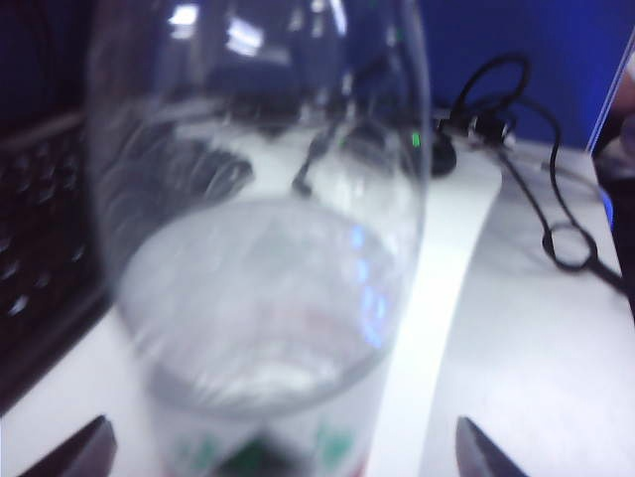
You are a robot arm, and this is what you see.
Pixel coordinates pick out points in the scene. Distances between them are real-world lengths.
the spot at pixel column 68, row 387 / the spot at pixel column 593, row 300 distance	36 cm
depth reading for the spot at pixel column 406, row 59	59 cm
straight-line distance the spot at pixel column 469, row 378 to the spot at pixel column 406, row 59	45 cm
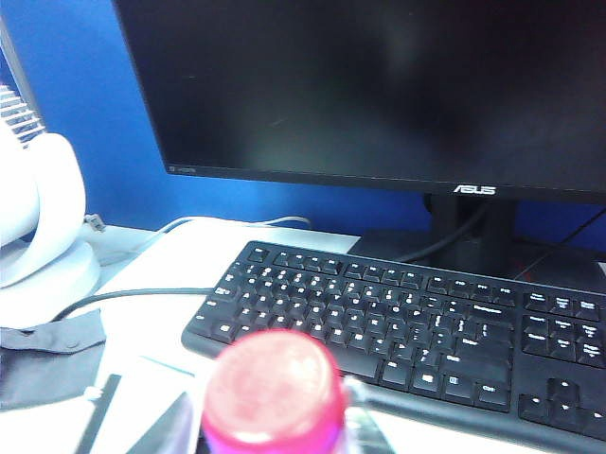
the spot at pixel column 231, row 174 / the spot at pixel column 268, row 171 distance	4 cm
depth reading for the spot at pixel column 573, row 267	45 cm
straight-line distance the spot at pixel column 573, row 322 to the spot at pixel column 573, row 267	11 cm
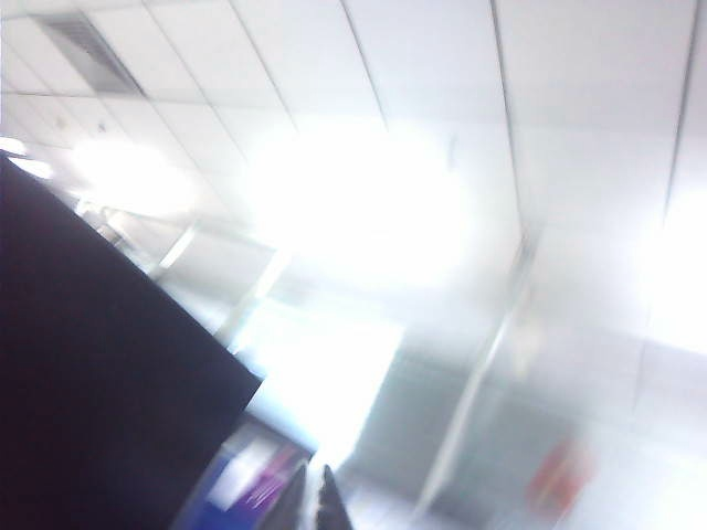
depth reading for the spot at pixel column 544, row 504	172 cm
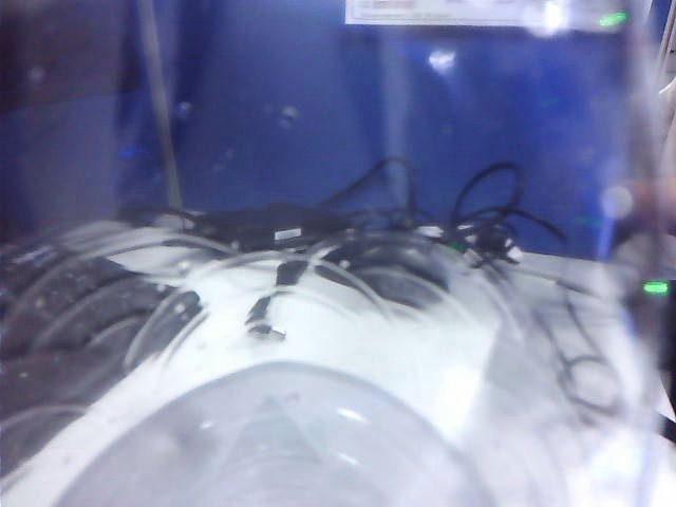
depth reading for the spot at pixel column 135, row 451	22 cm
